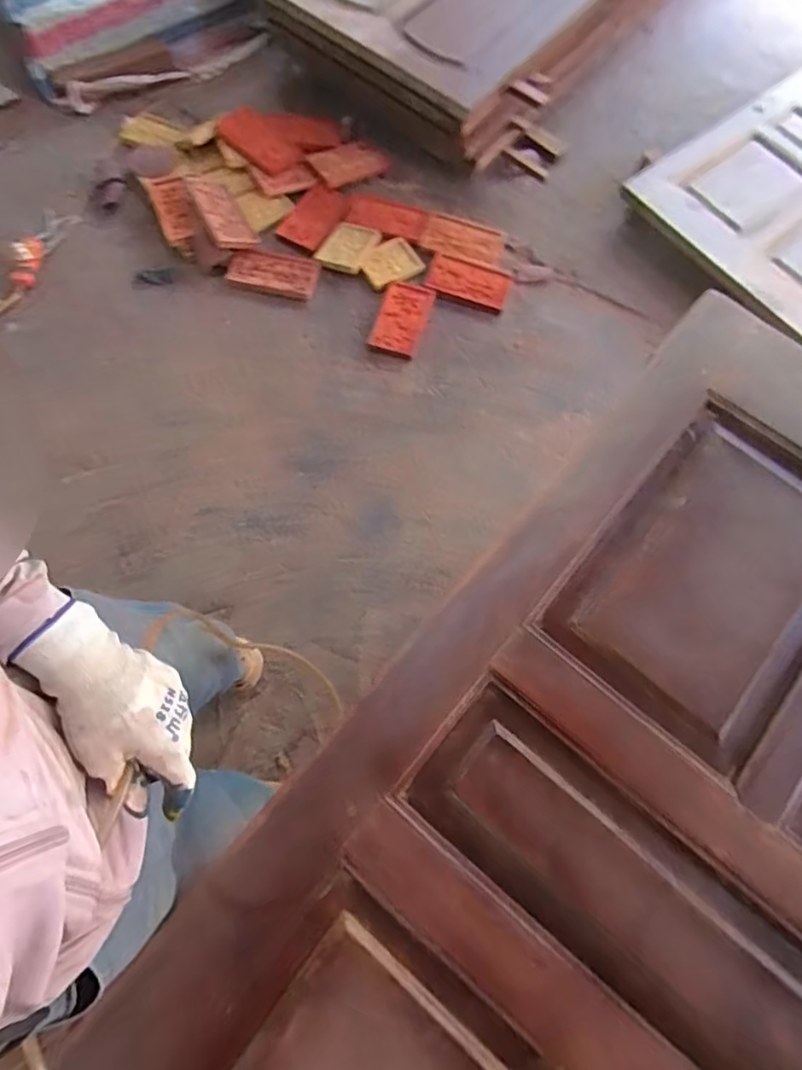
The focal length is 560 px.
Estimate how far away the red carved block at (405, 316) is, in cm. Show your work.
Edge pixels: (413, 284), (389, 355)
Real span ≈ 22.1 cm
Apparent span = √((413 - 389)² + (355 - 284)²) = 75 px
Distance = focal length · real span / apparent span = 560 · 22.1 / 75 = 165.0 cm
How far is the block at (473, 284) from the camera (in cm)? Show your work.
Edge pixels: (427, 269), (508, 296)
Real span ≈ 26.1 cm
Apparent span = √((508 - 427)² + (296 - 269)²) = 85 px
Distance = focal length · real span / apparent span = 560 · 26.1 / 85 = 172.0 cm
